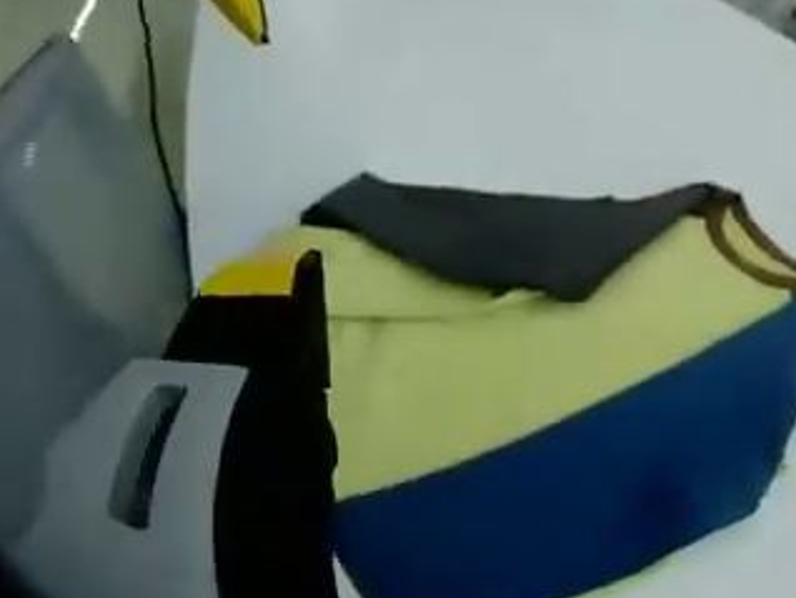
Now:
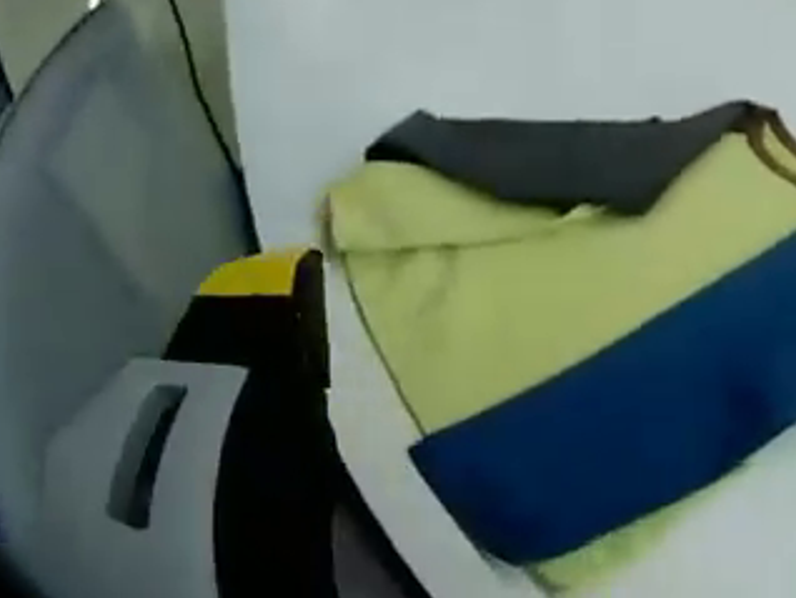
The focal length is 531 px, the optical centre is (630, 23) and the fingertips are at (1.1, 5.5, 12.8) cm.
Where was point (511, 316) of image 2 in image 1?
[433, 397]
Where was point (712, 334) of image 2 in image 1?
[644, 430]
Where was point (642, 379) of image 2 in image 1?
[560, 471]
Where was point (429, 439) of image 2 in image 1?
[339, 505]
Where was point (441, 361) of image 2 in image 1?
[359, 433]
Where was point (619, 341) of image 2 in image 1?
[544, 430]
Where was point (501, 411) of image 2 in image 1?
[415, 487]
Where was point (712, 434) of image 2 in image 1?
[630, 533]
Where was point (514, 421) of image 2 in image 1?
[427, 499]
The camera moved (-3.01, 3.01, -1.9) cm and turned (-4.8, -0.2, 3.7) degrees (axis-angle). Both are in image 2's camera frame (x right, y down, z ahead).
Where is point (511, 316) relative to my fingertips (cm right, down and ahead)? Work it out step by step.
In image 1: (433, 397)
Lens distortion: too large to triangulate
Estimated depth ≈ 27.8 cm
Right of the camera ≈ -7.1 cm
Down from the camera ≈ 17.6 cm
Offset = (right, down, depth) − fingertips = (-7.1, 17.6, 27.8) − (1.1, 5.5, 12.8) = (-8.2, 12.1, 15.0) cm
Between the fingers? no
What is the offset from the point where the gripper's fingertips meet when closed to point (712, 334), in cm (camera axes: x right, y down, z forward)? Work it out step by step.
In image 1: (644, 430)
Lens distortion: too large to triangulate
Estimated depth ≈ 29.4 cm
Right of the camera ≈ 5.2 cm
Down from the camera ≈ 19.8 cm
Offset = (right, down, depth) − fingertips = (5.2, 19.8, 29.4) − (1.1, 5.5, 12.8) = (4.1, 14.3, 16.6) cm
Between the fingers? no
